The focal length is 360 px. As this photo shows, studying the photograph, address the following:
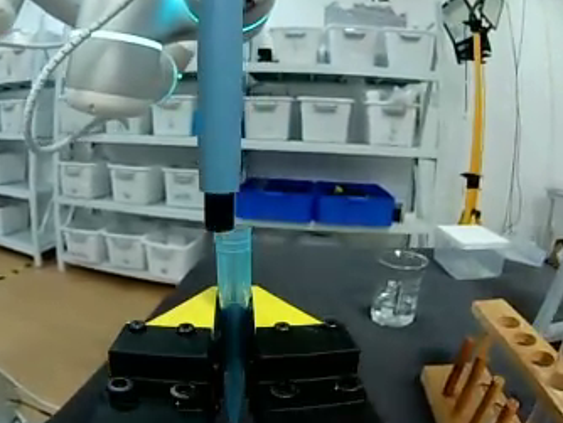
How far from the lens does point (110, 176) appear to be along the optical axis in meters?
2.14

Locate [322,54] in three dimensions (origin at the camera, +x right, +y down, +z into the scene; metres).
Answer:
(0.255, -0.889, 1.900)

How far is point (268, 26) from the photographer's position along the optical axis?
220.6cm

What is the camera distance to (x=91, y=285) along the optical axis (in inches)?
78.78

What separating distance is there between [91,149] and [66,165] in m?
0.52

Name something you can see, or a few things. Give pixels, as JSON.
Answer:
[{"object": "rack", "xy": [514, 415]}, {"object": "pipette shaft", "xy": [218, 73]}, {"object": "glass beaker", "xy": [398, 285]}]

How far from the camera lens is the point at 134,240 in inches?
78.40

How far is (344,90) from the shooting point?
2.17 m

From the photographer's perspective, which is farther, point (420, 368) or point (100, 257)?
point (100, 257)

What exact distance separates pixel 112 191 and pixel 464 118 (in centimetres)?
246.6

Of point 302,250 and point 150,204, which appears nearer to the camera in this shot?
point 302,250

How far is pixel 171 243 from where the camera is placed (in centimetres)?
202.1

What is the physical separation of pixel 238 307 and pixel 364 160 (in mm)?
2354

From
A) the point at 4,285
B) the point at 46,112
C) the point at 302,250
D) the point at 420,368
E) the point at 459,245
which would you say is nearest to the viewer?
the point at 420,368

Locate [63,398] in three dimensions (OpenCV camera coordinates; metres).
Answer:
(-0.778, 0.748, 1.024)

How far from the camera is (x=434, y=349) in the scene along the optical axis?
354 mm

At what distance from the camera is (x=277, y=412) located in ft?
0.24

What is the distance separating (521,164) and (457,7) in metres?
1.25
